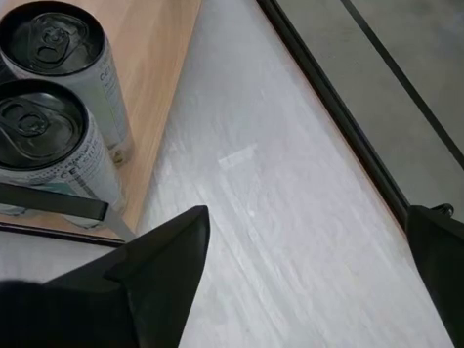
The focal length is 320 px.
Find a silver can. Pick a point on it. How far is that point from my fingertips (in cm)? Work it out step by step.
Where the fingertips would meet: at (311, 224), depth ≈ 10.9 cm
Silver can: at (37, 144), depth ≈ 16.5 cm
Ahead = object depth - fingertip depth = 16.5 - 10.9 = 5.6 cm
Right of the fingertips ≈ -13.9 cm
Down from the fingertips ≈ -3.2 cm
Total distance = √(ahead² + right² + down²) = √(5.6² + (-13.9)² + (-3.2)²) = 15.3 cm
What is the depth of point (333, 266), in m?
0.40
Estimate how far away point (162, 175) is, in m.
0.38
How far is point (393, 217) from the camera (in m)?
0.46
